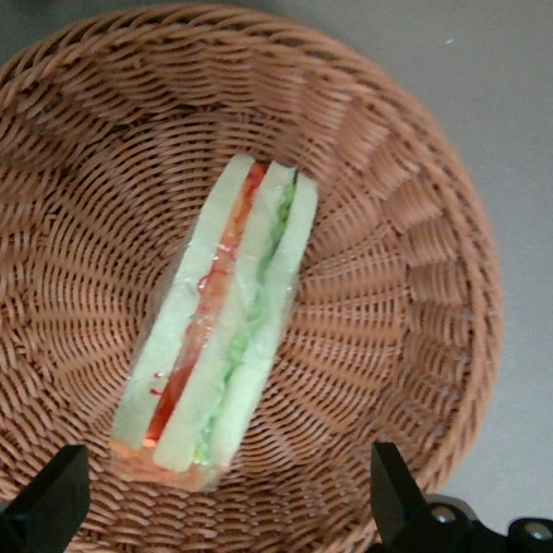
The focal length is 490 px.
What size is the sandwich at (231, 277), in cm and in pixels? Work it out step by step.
Real span: about 15.4 cm
Edges: (162, 482), (271, 163)
Span in pixels = sqrt((271 - 162)^2 + (482 - 163)^2) = 337 px
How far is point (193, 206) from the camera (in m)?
0.271
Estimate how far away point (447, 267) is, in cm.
23.9
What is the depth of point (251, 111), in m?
0.257
